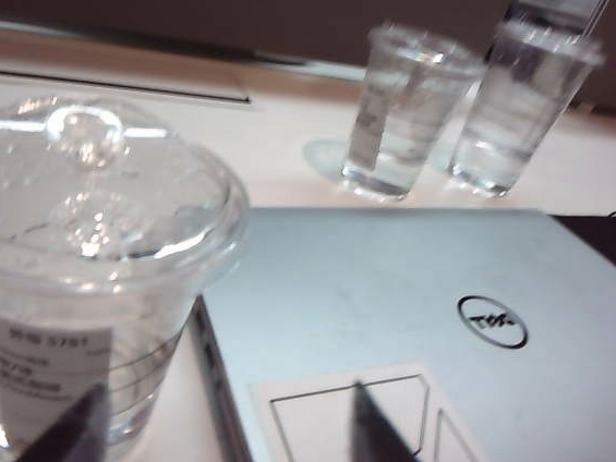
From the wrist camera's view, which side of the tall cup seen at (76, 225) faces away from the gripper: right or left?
Left
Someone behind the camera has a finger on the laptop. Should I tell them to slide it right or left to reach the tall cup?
Left
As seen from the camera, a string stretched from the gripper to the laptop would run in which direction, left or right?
Right
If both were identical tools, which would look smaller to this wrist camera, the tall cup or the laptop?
The laptop
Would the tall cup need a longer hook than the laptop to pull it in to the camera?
No
